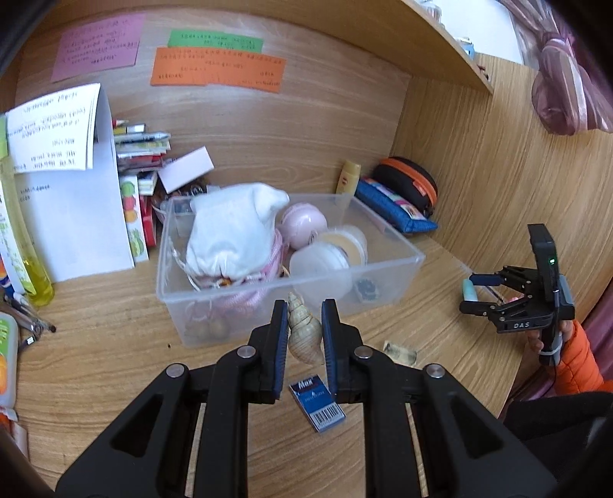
* **range to the beige spiral seashell:** 11.0 centimeters.
* **small printed eraser pixel:** (400,352)
